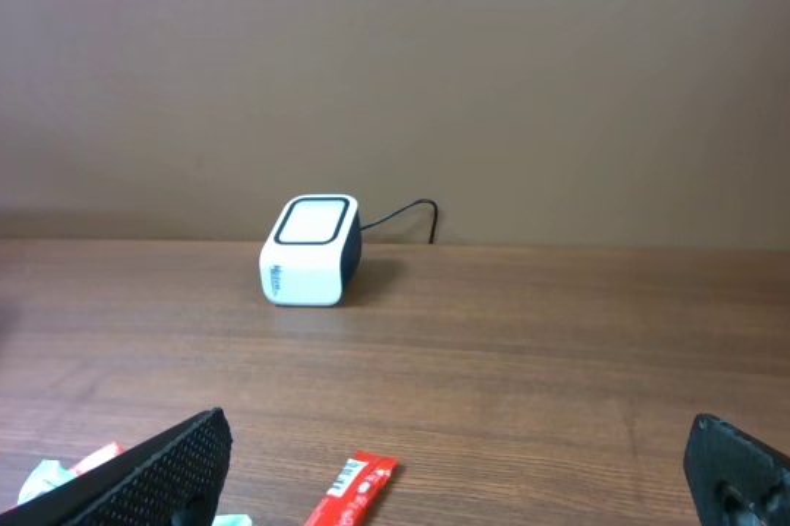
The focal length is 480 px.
| offset from gripper axis to the red packet @ [363, 477] (cm) | left 6.1, down 17.7 |
| the white barcode scanner @ [310, 253] left/right of gripper | left |
| remaining stroke from the jaw tips to the red packet @ [363, 477] (cm) | 14.4 |
| the white barcode scanner @ [310, 253] depth along approach from fingertips (cm) | 37.8 |
